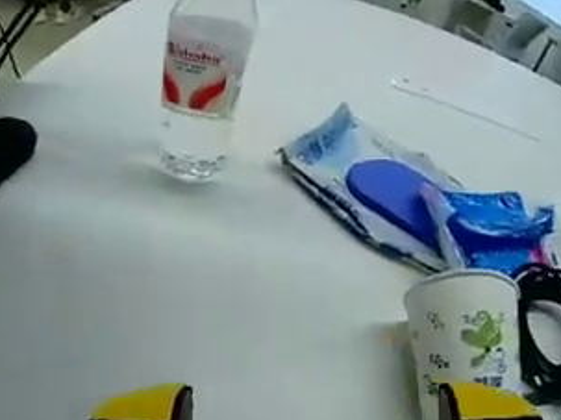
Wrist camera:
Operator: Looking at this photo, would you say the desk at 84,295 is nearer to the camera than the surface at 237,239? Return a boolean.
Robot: True
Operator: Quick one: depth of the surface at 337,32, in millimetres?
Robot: 661 mm.
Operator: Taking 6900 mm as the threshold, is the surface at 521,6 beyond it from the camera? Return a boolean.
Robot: False
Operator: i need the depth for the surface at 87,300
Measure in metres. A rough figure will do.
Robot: 0.20 m.
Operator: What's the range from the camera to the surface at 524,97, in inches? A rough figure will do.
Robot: 29 in.
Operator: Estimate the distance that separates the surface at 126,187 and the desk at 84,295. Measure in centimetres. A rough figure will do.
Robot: 9 cm.
